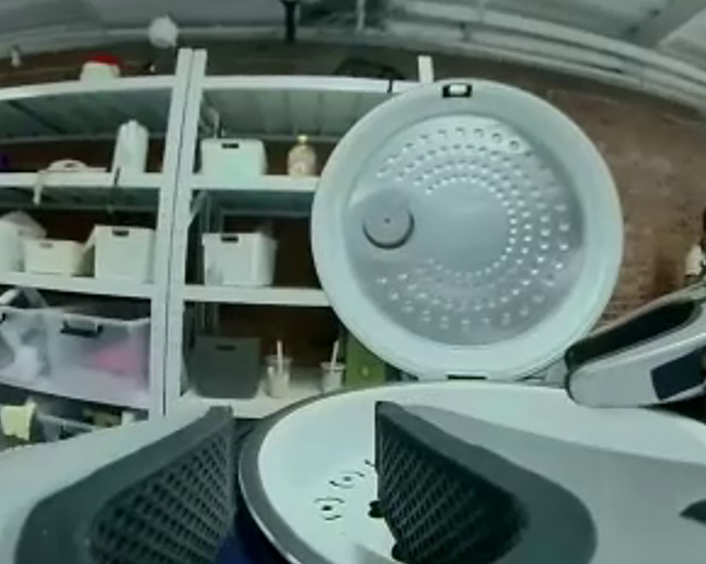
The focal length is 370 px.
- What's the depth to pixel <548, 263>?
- about 0.303 m
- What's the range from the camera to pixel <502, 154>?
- about 0.311 m
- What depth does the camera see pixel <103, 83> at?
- about 1.165 m
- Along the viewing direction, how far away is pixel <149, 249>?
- about 1.258 m
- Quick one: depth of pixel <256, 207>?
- about 1.713 m
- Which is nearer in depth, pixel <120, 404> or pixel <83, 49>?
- pixel <120, 404>
